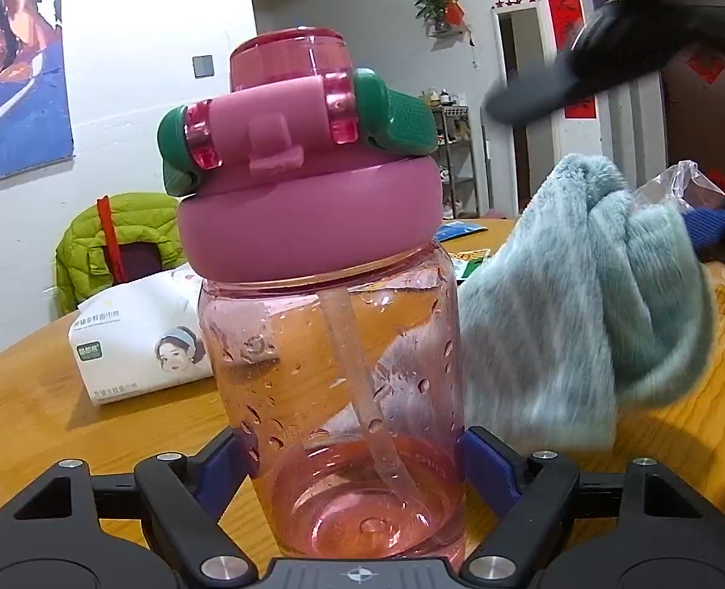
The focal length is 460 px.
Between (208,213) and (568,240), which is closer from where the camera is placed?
(208,213)

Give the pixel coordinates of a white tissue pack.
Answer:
(142, 348)

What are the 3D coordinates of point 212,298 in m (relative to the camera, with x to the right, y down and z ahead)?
(-0.035, 0.001, 0.105)

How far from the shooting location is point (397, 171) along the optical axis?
0.314ft

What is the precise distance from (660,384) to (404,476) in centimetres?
10.5

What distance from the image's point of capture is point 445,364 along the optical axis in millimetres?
115

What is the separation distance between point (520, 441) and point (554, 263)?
6.7cm

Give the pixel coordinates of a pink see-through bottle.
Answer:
[338,379]

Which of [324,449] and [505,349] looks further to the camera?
[505,349]

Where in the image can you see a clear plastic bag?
(676, 188)

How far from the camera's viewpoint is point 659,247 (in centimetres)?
13.6

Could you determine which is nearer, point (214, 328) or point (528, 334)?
point (214, 328)

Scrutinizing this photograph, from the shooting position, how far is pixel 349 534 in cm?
11.4

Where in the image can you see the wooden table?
(19, 403)

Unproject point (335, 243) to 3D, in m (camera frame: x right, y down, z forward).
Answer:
(-0.005, -0.011, 0.094)

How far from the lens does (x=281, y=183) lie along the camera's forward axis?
90 millimetres

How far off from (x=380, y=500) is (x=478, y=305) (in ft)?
0.27

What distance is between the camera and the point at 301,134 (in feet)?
0.28

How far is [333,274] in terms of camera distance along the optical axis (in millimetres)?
96

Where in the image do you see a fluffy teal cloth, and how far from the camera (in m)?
[572, 311], 0.144 m

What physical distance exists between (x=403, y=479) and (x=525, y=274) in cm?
8.4

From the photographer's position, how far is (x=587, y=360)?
141 millimetres

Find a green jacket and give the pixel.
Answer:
(81, 246)
